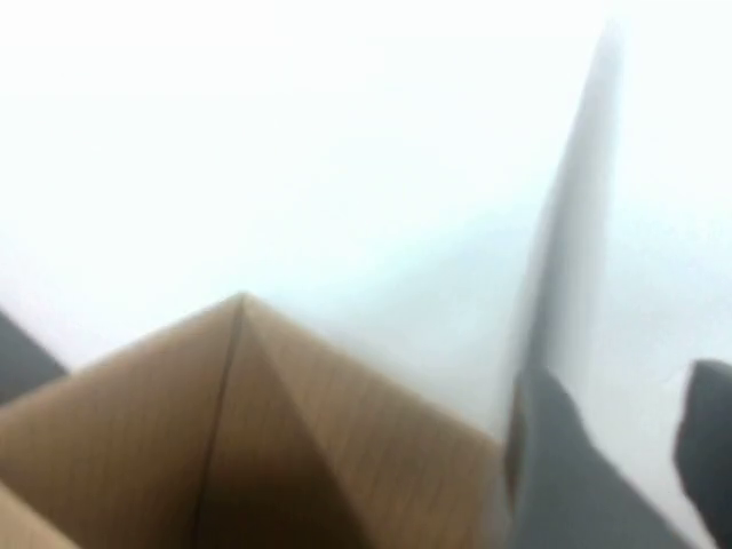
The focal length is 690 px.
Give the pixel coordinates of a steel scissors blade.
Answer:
[572, 229]

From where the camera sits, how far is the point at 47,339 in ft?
1.171

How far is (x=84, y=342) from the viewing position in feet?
1.142

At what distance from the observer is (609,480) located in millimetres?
80

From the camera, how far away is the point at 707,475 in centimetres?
11.3

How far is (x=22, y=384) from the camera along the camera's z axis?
1.074 ft

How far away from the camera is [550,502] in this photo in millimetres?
75

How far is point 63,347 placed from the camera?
1.159 ft

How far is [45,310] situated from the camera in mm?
354
